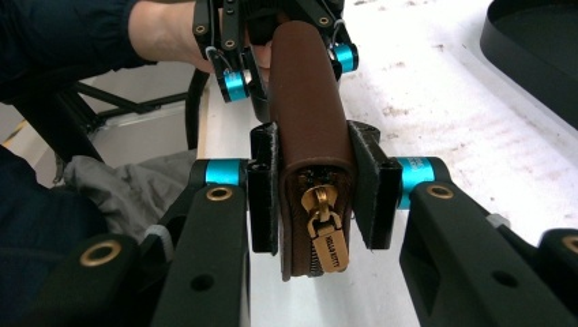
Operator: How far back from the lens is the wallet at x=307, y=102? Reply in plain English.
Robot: The wallet at x=307, y=102 sits 11.0cm from the camera.
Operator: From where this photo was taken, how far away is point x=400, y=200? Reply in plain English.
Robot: In camera coordinates, point x=400, y=200 has a depth of 8.6cm.
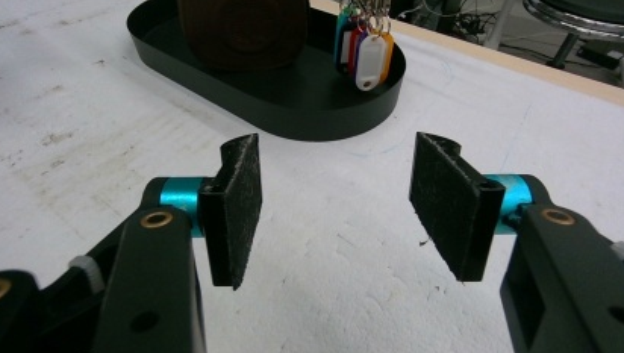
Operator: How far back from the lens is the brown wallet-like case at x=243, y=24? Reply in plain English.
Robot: The brown wallet-like case at x=243, y=24 sits 28.4cm from the camera.
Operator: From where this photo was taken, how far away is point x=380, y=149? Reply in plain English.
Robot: In camera coordinates, point x=380, y=149 has a depth of 25.0cm.
